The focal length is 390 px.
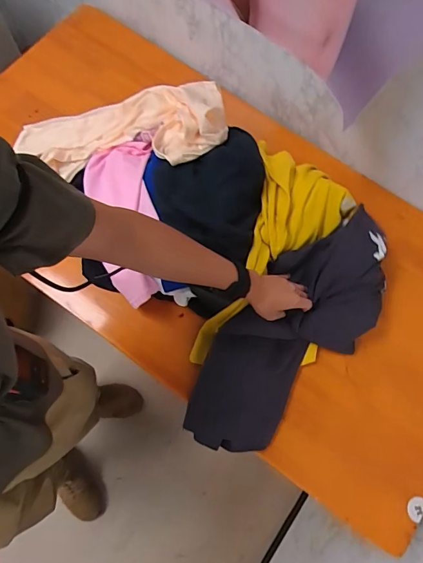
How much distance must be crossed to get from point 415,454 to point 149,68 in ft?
3.120

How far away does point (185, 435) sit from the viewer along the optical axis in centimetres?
134.7

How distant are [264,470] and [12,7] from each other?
1.606 metres

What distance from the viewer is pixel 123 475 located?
132.5 cm

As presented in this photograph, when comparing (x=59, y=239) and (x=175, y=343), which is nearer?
(x=59, y=239)

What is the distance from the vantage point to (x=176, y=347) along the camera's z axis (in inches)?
28.28

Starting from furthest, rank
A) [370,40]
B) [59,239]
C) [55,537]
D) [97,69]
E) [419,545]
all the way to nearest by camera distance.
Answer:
[55,537] > [97,69] > [419,545] > [370,40] > [59,239]

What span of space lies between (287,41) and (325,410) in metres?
0.683

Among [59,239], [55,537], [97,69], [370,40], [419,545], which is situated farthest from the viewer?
[55,537]

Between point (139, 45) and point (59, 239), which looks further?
point (139, 45)

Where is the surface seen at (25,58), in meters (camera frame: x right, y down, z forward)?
(-0.424, -0.509, 0.898)

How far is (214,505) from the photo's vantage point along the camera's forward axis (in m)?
1.299

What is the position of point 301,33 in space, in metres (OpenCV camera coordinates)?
(0.162, -0.445, 0.708)

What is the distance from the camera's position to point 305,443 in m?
0.693

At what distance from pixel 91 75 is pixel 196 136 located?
40.0 cm

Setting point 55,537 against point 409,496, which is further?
point 55,537

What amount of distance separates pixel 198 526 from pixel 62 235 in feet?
4.086

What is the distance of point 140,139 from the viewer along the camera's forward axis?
2.367 ft

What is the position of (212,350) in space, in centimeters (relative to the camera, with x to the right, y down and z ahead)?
(0.2, 12.1, 68.9)

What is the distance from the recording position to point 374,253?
2.266ft

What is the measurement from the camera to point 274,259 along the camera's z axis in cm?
70.4

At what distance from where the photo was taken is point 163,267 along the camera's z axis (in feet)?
1.629

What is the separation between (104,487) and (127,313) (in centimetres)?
86.8
